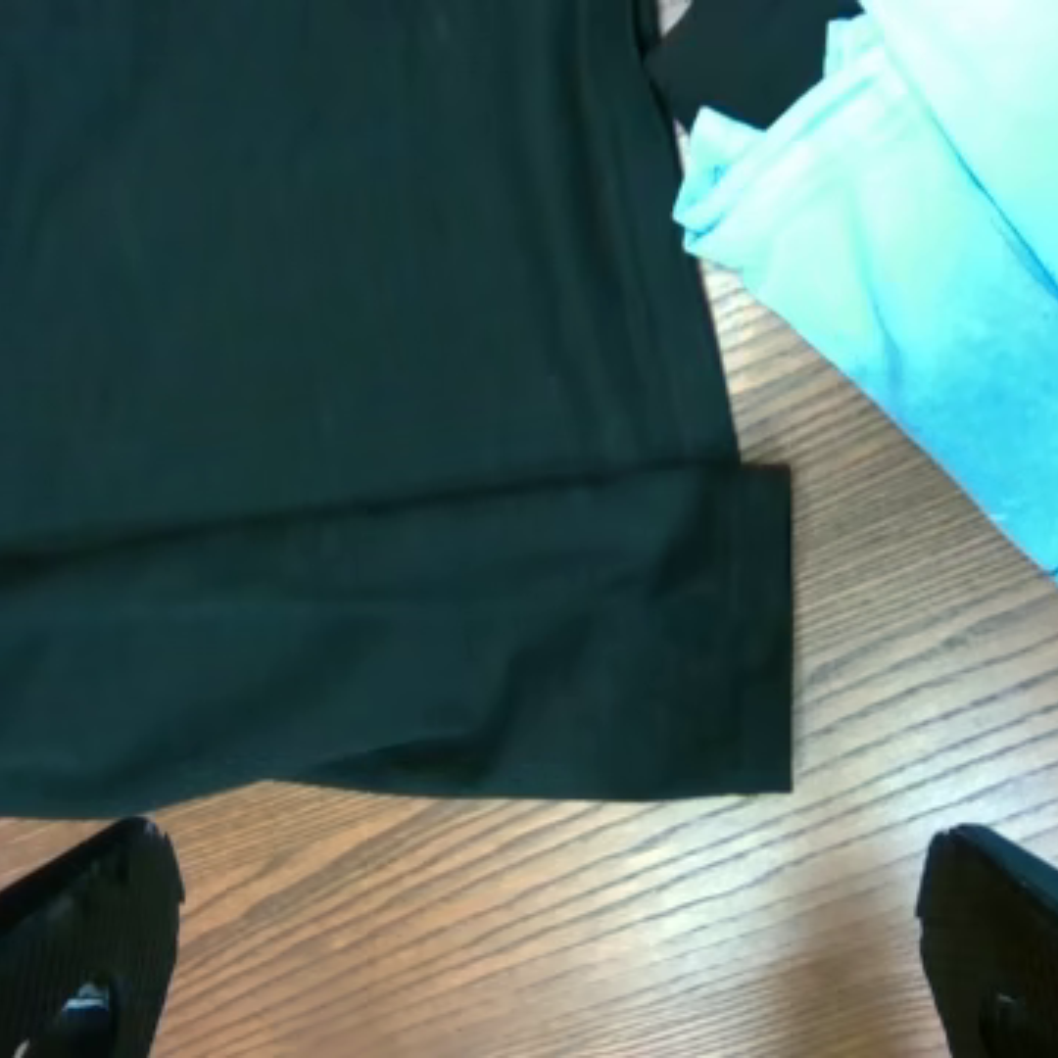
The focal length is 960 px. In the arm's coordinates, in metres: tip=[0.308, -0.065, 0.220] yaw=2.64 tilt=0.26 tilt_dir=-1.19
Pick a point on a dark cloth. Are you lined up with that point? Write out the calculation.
Dark cloth: pixel (736, 63)
Spot straight below the gripper: (693, 454)
Error right in the picture ~ 0.009 m
Error up in the picture ~ 0.112 m
Picture right, in the arm's axes = (cos(yaw), sin(yaw)) = (cos(2.64), sin(2.64)) = (-0.877, 0.481)
Picture up, in the arm's axes = (-sin(yaw), cos(yaw)) = (-0.481, -0.877)
Move = error right * picture right + error up * picture up = 0.009 * (-0.877, 0.481) + 0.112 * (-0.481, -0.877) = (-0.062, -0.094) m
New position = tip + move = (0.308, -0.065) + (-0.062, -0.094) = (0.246, -0.159) m
Length of the move = sqrt((-0.062)**2 + (-0.094)**2) = 0.113 m
Lined up (within 0.02 m)? 0.113 >= 0.02, so no
